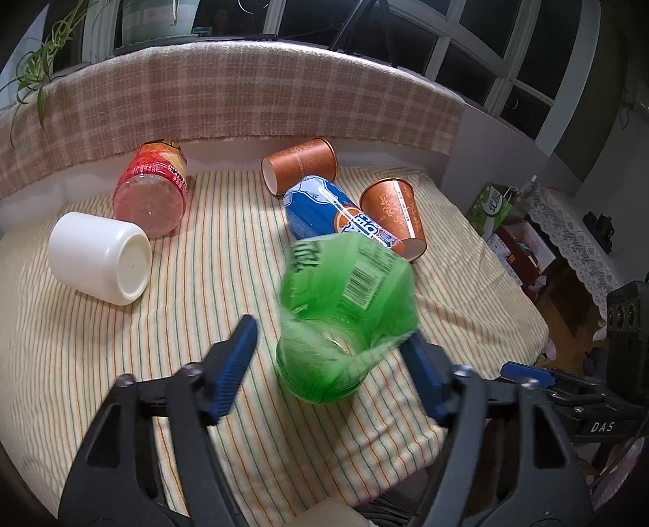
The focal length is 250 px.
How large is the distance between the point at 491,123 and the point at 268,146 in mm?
531

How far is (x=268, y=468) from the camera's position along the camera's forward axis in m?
0.124

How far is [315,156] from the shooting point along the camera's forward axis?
304 millimetres

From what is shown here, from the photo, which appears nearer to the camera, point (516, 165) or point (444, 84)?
point (516, 165)

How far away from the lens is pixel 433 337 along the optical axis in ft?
0.754

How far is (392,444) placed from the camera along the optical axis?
0.151 meters

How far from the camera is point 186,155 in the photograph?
0.936 feet

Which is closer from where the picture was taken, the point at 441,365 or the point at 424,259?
the point at 441,365

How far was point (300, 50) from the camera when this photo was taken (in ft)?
0.770

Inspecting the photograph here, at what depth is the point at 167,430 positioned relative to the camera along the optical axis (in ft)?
0.398

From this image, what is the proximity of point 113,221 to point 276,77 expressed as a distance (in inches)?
9.79

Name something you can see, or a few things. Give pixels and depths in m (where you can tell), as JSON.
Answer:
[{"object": "checked backrest", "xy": [243, 93], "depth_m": 0.253}, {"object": "white cup", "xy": [102, 260]}, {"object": "green cut-bottle cup", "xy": [345, 316]}, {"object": "blue cup", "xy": [329, 211], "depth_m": 0.230}, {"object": "red cup", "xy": [304, 166], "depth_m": 0.299}]

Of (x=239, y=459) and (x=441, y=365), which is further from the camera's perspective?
(x=239, y=459)

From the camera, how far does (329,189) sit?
0.795 feet

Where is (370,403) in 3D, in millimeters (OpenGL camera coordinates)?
(37, -118, -175)

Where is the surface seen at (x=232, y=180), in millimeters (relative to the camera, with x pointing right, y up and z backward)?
(-131, 110, -327)

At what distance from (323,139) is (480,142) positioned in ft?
1.468

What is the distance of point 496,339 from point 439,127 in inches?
15.38
